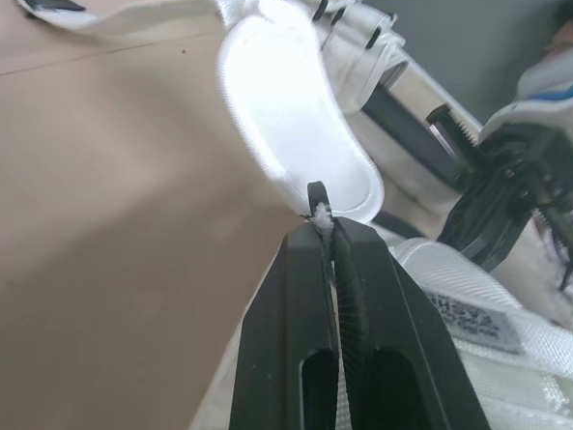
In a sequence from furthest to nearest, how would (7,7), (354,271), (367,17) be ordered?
(367,17) > (7,7) > (354,271)

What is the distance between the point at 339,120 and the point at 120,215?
9.4 centimetres

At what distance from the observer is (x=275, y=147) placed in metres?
0.127

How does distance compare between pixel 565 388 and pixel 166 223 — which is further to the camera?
pixel 166 223

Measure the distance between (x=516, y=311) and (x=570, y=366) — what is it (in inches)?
0.71

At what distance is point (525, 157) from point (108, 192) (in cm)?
20.1

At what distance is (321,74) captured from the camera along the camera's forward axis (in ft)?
0.519

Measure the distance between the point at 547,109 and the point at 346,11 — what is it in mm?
144

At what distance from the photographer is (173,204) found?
157 mm

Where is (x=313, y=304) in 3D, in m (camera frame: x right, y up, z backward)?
(0.005, -0.015, -0.064)

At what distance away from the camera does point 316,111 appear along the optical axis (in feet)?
0.497

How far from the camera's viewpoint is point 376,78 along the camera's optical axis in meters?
0.264

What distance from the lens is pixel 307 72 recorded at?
15.1cm

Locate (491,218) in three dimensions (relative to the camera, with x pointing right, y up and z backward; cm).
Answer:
(10.6, -0.2, -19.5)

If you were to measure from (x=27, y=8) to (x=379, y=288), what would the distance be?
0.655 ft

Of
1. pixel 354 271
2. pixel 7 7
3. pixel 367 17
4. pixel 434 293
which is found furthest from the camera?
pixel 367 17

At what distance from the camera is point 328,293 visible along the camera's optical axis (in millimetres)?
67

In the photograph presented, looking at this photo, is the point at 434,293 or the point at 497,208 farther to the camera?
the point at 497,208

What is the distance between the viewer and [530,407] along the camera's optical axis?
92 millimetres

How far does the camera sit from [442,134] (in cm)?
22.0

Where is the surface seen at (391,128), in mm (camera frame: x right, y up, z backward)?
(76, 63, -272)

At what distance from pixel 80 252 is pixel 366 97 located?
21.3 cm

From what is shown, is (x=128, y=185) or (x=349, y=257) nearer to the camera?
(x=349, y=257)
